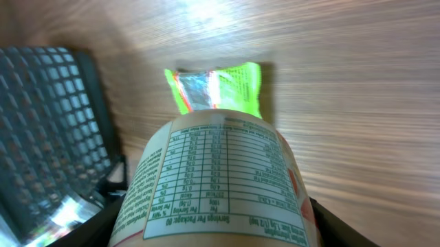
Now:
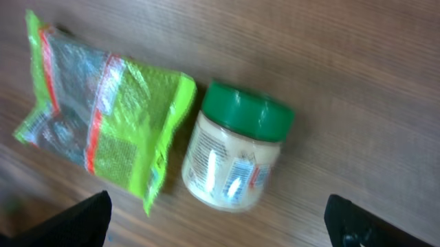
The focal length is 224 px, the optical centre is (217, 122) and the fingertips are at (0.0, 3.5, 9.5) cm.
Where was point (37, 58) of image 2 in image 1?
[175, 91]
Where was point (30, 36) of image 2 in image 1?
[169, 81]
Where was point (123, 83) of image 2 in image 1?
[220, 83]
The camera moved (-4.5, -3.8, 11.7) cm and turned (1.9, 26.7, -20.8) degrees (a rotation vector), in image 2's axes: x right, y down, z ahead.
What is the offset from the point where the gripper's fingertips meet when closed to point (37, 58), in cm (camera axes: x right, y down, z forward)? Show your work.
Same point in image 1: (175, 91)
Lens distortion: small, but there's too little parallax to triangulate reliably
Estimated depth ~ 22.4 cm
Right of the camera ~ -18.3 cm
Down from the camera ~ -6.5 cm
Offset = (right, down, depth) - fingertips = (-18.3, -6.5, 22.4) - (0.0, 3.5, 9.5) = (-18.3, -10.0, 12.9) cm
Is that point where the fingertips would close? no
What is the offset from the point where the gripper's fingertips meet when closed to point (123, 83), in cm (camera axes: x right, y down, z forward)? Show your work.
Same point in image 1: (220, 83)
Lens distortion: small, but there's too little parallax to triangulate reliably
Estimated depth ~ 19.6 cm
Right of the camera = (x - centre x) * depth / focal length = (123 - 217) * 19.6 / 224 = -8.2 cm
Down from the camera = (y - centre y) * depth / focal length = (83 - 122) * 19.6 / 224 = -3.4 cm
Offset = (right, down, depth) - fingertips = (-8.2, -3.4, 19.6) - (0.0, 3.5, 9.5) = (-8.2, -6.9, 10.1) cm
Is that point where the fingertips would close? no
